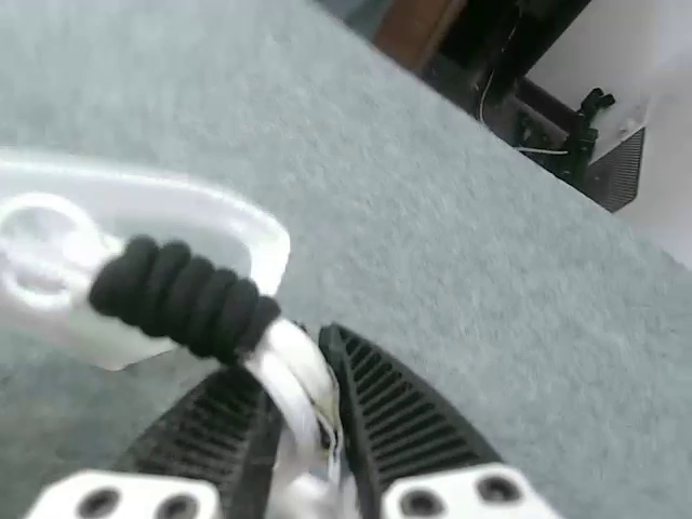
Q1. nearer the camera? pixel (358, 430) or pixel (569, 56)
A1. pixel (358, 430)

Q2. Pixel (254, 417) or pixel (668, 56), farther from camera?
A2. pixel (668, 56)

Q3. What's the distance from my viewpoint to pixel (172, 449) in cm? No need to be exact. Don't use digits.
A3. nine centimetres

